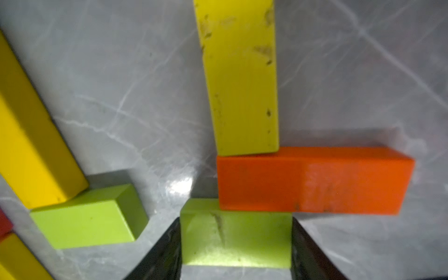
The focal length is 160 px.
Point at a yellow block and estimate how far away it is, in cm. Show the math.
Pixel: (235, 23)
Edge pixels: (206, 78), (276, 73)
Apparent size = √((276 − 206)² + (78 − 73)²) = 70 px
Real size ≈ 2.8 cm
Distance = focal length × real size ÷ apparent size = 160 × 2.8 ÷ 70 = 6.4 cm
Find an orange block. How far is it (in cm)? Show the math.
Pixel: (318, 180)
Edge pixels: (217, 177), (409, 181)
Apparent size = √((409 − 217)² + (181 − 177)²) = 192 px
Real size ≈ 8.7 cm
Distance = focal length × real size ÷ apparent size = 160 × 8.7 ÷ 192 = 7.2 cm
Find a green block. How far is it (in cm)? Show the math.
Pixel: (226, 238)
Edge pixels: (181, 231), (291, 235)
Apparent size = √((291 − 181)² + (235 − 231)²) = 110 px
Real size ≈ 5.8 cm
Distance = focal length × real size ÷ apparent size = 160 × 5.8 ÷ 110 = 8.4 cm
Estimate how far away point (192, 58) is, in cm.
7.6
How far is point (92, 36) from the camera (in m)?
0.076
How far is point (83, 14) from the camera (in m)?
0.074
